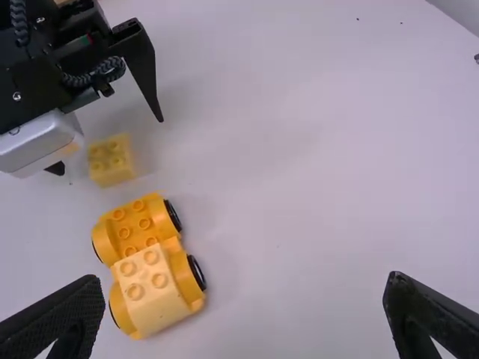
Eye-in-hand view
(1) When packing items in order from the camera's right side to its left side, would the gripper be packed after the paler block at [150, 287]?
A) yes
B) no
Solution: B
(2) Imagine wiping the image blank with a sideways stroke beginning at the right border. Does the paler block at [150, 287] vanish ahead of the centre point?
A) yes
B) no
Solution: B
